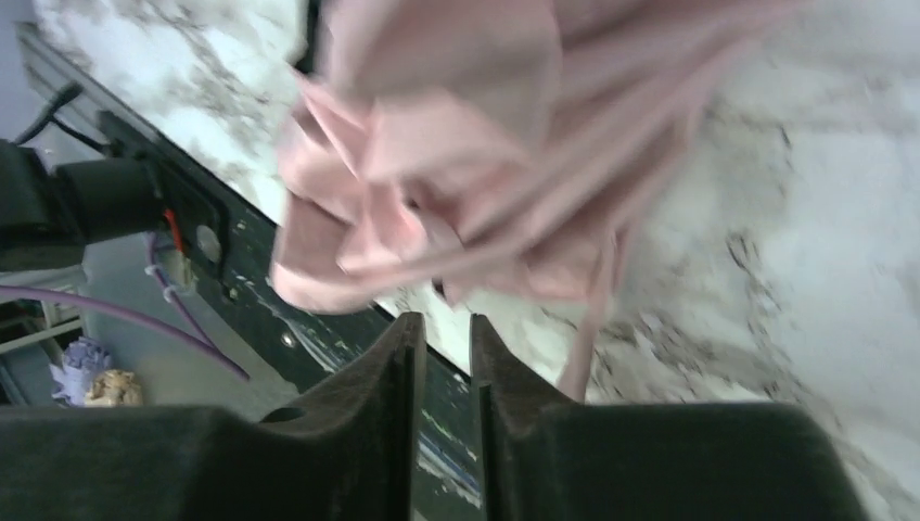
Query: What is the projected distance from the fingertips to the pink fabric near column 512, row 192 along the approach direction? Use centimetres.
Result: 1.0cm
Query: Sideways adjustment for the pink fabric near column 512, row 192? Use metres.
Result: Right by 0.018m
